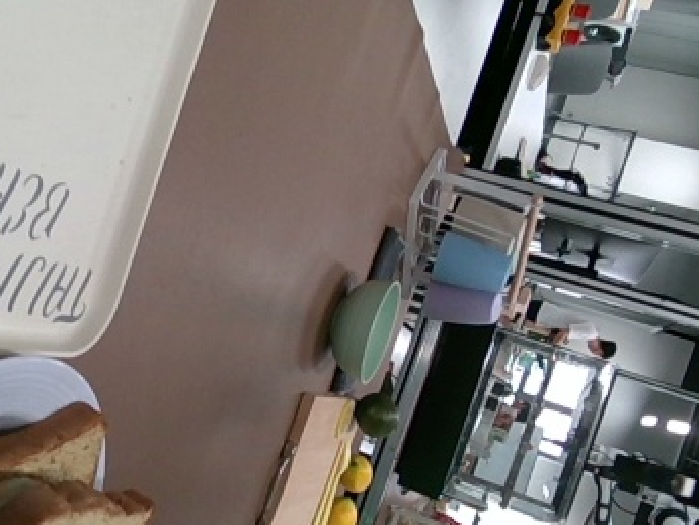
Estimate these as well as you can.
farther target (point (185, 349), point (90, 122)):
point (185, 349)
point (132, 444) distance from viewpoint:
528 mm
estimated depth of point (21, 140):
334 mm
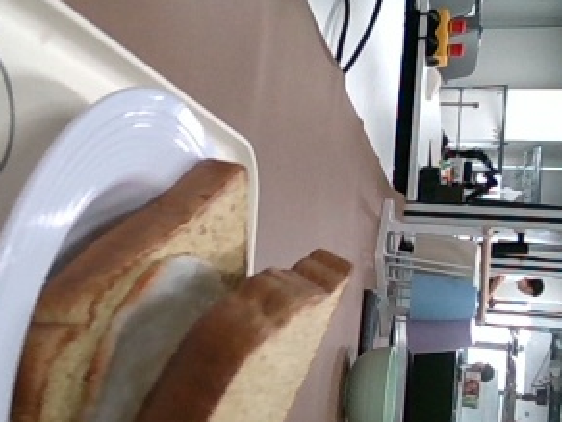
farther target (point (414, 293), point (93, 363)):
point (414, 293)
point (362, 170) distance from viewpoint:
1024 mm
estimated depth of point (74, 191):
204 mm
